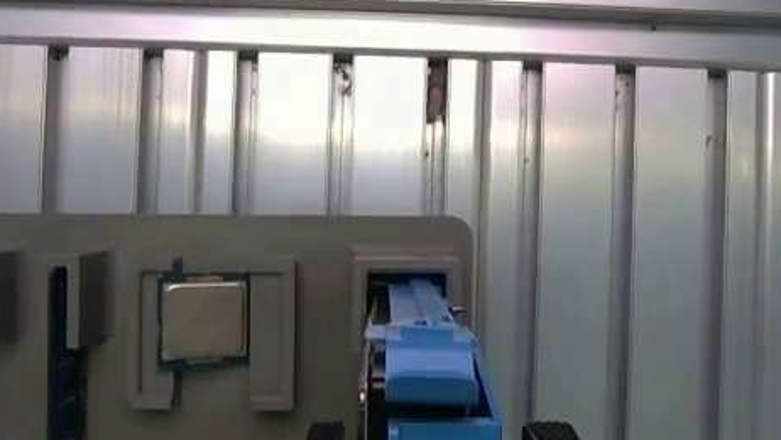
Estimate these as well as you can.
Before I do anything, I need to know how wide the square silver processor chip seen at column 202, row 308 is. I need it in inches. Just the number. 1.2
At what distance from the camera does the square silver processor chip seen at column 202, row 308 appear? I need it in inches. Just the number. 10.3
